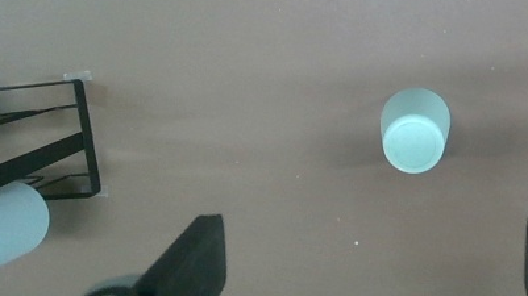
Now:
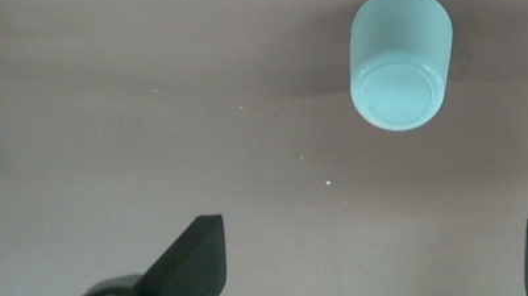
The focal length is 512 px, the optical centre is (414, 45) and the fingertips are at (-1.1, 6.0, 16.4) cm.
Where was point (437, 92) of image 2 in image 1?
[440, 144]
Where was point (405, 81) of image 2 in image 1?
[418, 135]
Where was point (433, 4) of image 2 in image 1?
[439, 99]
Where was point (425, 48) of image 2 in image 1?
[433, 114]
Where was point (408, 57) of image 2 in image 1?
[421, 119]
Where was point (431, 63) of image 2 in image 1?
[436, 125]
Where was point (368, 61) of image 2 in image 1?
[394, 122]
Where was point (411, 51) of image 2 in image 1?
[423, 115]
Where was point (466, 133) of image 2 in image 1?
[464, 200]
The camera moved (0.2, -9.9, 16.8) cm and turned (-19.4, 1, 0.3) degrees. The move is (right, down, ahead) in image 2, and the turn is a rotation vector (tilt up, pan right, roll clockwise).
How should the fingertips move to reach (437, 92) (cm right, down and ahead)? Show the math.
Match in image 1: (440, 144)
Lens distortion: small
Without the rotation = (440, 144) rotated by (19.4, -1, -0.3) degrees = (431, -31)
Shift in y = -31 − 92 = -123 px
Pixels from centre = -31 − 45 = -76 px
Depth = (focal length × move down − pixels from centre × move ahead) ÷ shift = (512 × (-9.9) − (-76) × 16.8) ÷ (-123) = (-5068.8 − (-1276.8)) ÷ (-123) = -3792 ÷ (-123) = 30.8 cm
Right of the camera = (x − centre x) × depth ÷ focal length = (437 − 414) × 30.8 ÷ 512 = 1.4 cm
Down from the camera = (y − centre y) × depth ÷ focal length = (92 − 45) × 30.8 ÷ 512 = 2.8 cm
Offset = (right, down, depth) − fingertips = (1.4, 2.8, 30.8) − (-1.1, 6.0, 16.4) = (2.5, -3.2, 14.4) cm
Between the fingers? no
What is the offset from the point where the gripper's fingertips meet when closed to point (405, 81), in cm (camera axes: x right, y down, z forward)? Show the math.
Match in image 1: (418, 135)
Lens distortion: small
Without the rotation = (418, 135) rotated by (19.4, -1, -0.3) degrees = (409, -40)
Shift in y = -40 − 81 = -121 px
Pixels from centre = -40 − 45 = -85 px
Depth = (focal length × move down − pixels from centre × move ahead) ÷ shift = (512 × (-9.9) − (-85) × 16.8) ÷ (-121) = (-5068.8 − (-1428)) ÷ (-121) = -3640.8 ÷ (-121) = 30.1 cm
Right of the camera = (x − centre x) × depth ÷ focal length = (405 − 414) × 30.1 ÷ 512 = -0.5 cm
Down from the camera = (y − centre y) × depth ÷ focal length = (81 − 45) × 30.1 ÷ 512 = 2.1 cm
Offset = (right, down, depth) − fingertips = (-0.5, 2.1, 30.1) − (-1.1, 6.0, 16.4) = (0.6, -3.9, 13.7) cm
Between the fingers? no
